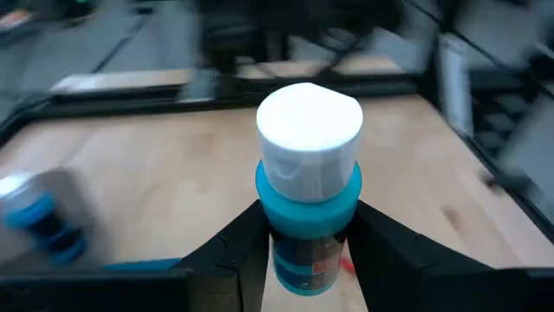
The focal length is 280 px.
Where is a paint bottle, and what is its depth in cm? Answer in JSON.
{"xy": [310, 117], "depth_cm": 6.6}
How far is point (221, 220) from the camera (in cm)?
33.0
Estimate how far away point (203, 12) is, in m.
0.42
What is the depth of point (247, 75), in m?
0.55
